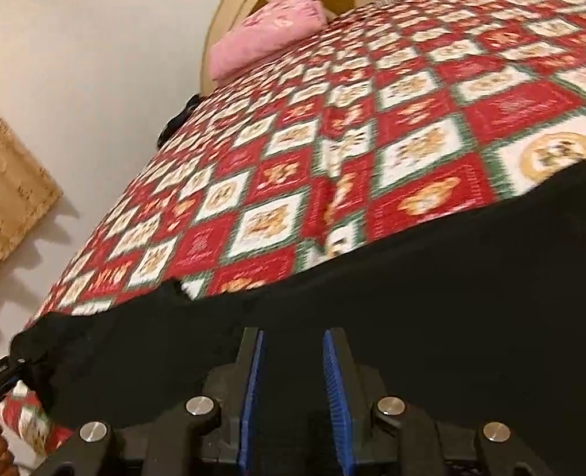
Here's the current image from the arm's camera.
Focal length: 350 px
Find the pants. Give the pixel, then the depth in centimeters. x=430, y=308, 14 centimetres
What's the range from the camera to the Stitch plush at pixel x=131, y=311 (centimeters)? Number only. not in view
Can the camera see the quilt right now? yes
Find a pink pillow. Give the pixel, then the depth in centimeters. x=267, y=30, 133 centimetres
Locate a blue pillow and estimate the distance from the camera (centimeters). not in view
